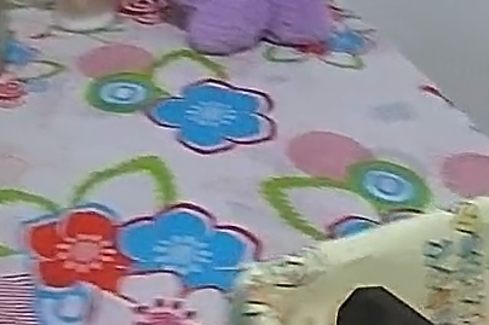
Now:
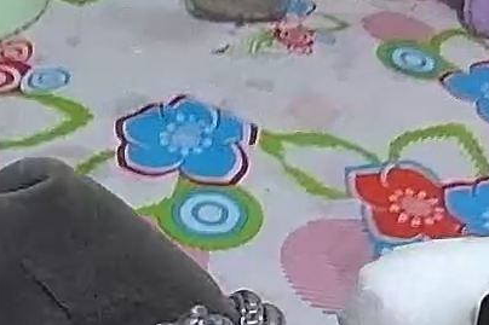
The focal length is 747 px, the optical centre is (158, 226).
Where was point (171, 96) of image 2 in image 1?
out of view
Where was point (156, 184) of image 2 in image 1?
out of view
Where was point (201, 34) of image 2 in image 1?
out of view
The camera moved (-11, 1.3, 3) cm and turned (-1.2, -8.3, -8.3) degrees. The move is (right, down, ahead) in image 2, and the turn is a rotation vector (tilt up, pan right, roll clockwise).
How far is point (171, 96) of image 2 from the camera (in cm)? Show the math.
In image 1: out of view, so can't triangulate
Depth by eye ≈ 43.4 cm
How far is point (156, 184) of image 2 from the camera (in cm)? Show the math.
In image 1: out of view, so can't triangulate
Depth by eye ≈ 36.8 cm
